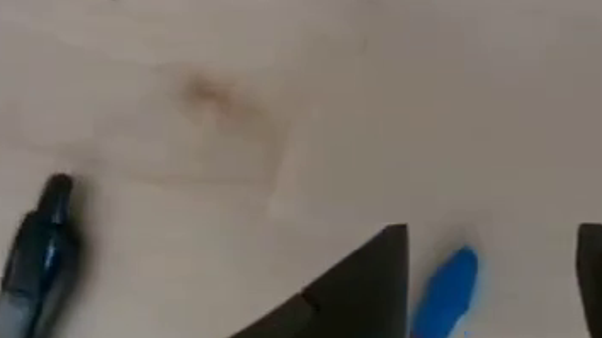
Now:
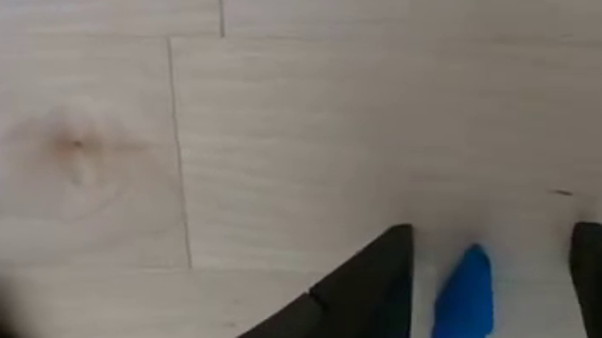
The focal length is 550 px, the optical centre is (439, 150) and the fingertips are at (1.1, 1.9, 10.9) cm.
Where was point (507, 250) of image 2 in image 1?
[492, 250]
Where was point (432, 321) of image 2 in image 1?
[424, 293]
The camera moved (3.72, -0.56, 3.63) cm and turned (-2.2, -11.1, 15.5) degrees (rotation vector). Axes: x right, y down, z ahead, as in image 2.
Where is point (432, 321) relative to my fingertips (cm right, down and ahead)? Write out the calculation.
Same point in image 1: (424, 293)
Lens distortion: small
With the camera's turn undone = (424, 293) rotated by (2.2, 11.1, -15.5) degrees = (566, 258)
Shift in x = 566 − 432 = 134 px
Pixels from centre = 566 − 439 = 127 px
Depth = (focal length × move right − pixels from centre × move ahead) / shift = (550 × 3.72 − 127 × 3.63) / 134 = (2046 − 461.01) / 134 = 1584.99 / 134 = 11.8 cm
Right of the camera = (x − centre x) × depth / focal length = (432 − 439) × 11.8 / 550 = -0.2 cm
Down from the camera = (y − centre y) × depth / focal length = (321 − 150) × 11.8 / 550 = 3.7 cm
Offset = (right, down, depth) − fingertips = (-0.2, 3.7, 11.8) − (1.1, 1.9, 10.9) = (-1.3, 1.8, 0.9) cm
If I closed now, would that point be between the fingertips? no
